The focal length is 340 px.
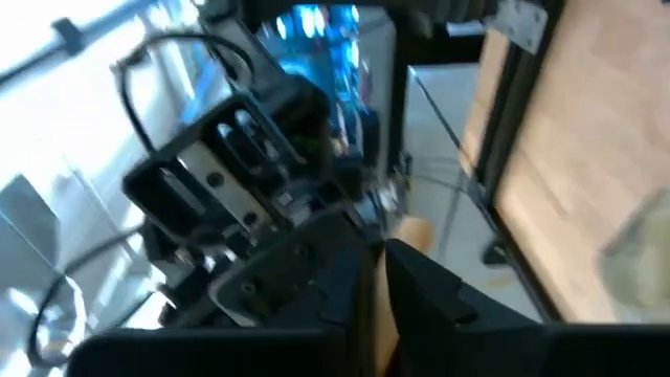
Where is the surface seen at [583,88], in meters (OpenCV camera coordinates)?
(0.288, -0.121, 0.392)

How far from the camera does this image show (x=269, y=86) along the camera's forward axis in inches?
11.37

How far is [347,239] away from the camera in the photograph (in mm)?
125

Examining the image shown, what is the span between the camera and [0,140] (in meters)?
1.879

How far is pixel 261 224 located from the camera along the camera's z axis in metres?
0.132

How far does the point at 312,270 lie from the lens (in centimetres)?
12.5

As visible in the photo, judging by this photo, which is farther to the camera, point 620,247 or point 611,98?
point 611,98

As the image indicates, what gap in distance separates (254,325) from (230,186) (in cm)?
5.2

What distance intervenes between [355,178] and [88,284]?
2816 millimetres

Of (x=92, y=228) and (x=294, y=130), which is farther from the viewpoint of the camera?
(x=92, y=228)

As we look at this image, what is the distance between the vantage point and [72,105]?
2.326m

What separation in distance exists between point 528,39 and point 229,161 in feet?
1.598

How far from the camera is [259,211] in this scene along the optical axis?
0.420 feet

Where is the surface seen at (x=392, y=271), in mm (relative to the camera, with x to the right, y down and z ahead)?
(15, 22, 94)

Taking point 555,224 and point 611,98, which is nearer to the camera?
point 611,98

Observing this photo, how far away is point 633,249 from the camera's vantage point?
0.201 meters

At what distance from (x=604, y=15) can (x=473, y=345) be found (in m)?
0.456
